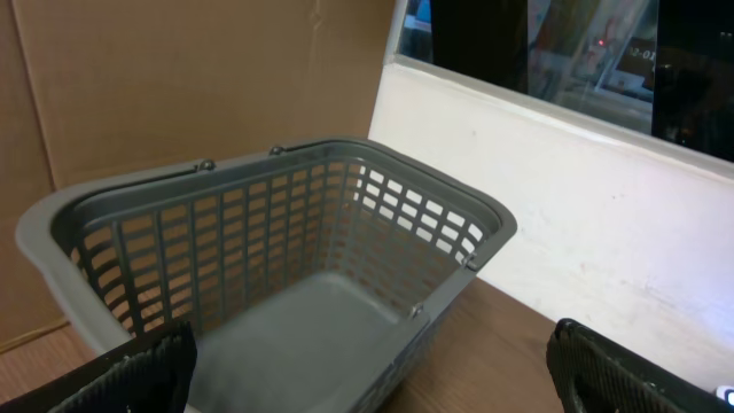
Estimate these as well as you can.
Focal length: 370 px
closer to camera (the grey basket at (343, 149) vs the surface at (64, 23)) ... the surface at (64, 23)
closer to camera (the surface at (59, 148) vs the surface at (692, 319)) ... the surface at (59, 148)
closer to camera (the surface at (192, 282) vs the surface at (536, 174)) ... the surface at (192, 282)
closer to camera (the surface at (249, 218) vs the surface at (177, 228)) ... the surface at (177, 228)
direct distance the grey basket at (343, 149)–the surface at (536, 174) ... 0.365 metres
